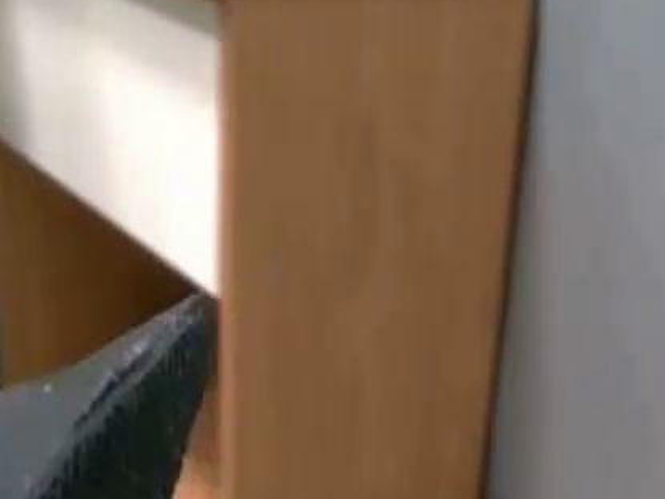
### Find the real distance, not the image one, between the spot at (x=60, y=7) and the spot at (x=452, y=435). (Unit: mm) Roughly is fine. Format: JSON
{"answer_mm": 449}

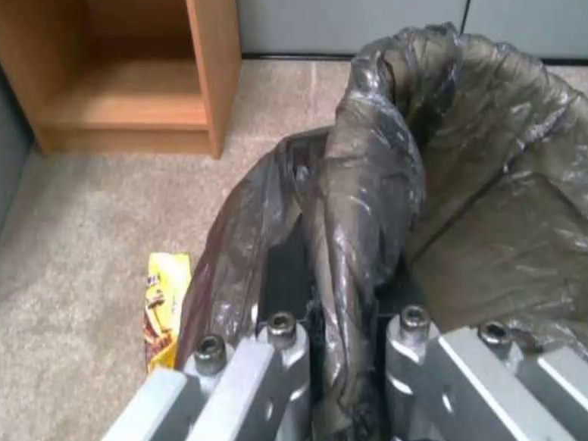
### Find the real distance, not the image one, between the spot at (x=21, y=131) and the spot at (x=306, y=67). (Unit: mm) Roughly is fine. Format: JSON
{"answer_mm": 658}

